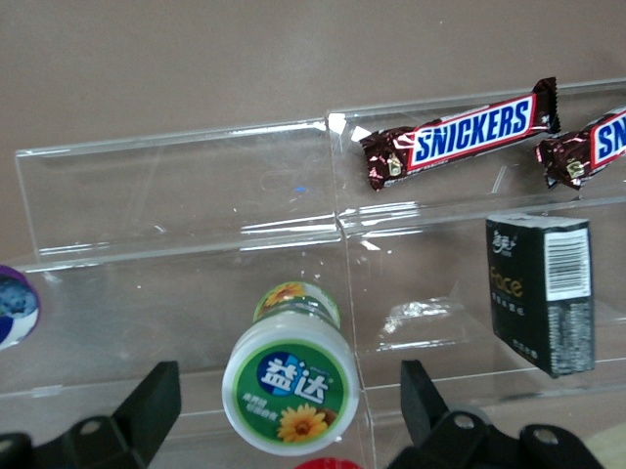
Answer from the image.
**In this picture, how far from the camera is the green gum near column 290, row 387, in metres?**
0.146 m

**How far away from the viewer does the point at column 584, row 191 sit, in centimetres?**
30.5 cm

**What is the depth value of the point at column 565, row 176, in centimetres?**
26.7 cm

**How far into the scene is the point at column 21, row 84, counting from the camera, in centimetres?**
29.6 cm

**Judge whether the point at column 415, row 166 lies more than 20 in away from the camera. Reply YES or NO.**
NO

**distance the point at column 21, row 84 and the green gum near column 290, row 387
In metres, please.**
0.324 m

